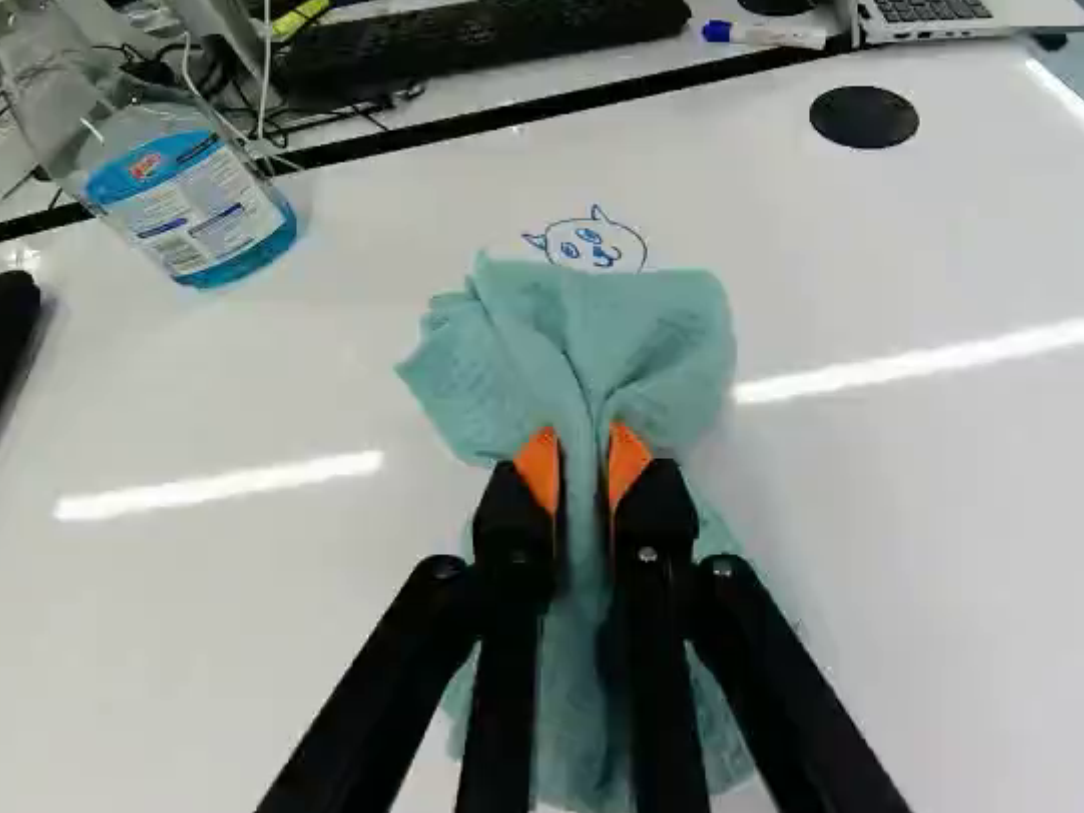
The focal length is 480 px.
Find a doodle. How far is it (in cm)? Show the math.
Position in the image: (594, 245)
Endpoints: (524, 234), (644, 239)
Apparent size = sqrt((644 - 524)^2 + (239 - 234)^2) = 120 px
Actual size ≈ 10.0 cm
Distance from the camera = focal length * actual size / apparent size = 480 * 10.0 / 120 = 40.0 cm
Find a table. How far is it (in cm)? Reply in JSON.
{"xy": [962, 527], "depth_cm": 25.8}
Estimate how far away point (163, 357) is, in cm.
37.9
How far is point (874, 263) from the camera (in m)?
0.348
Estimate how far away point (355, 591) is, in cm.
27.7
